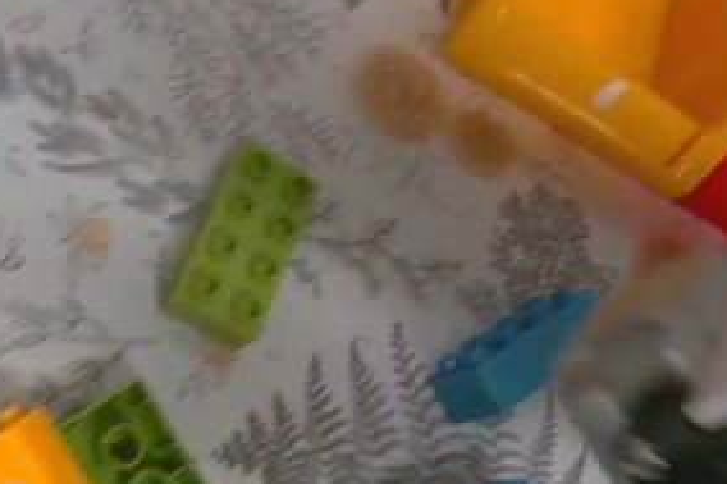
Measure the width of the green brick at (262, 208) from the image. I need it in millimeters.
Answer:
About 31 mm, judging by the image.
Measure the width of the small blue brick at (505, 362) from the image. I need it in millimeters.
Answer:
About 26 mm, judging by the image.
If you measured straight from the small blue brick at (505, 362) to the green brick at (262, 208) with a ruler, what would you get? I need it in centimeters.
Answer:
Best guess: 10.1 cm.
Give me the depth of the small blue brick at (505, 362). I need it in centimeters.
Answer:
About 35.2 cm.
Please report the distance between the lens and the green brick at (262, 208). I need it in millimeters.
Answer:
338 mm from the camera.
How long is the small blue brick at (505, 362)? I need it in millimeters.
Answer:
Maybe 65 mm.
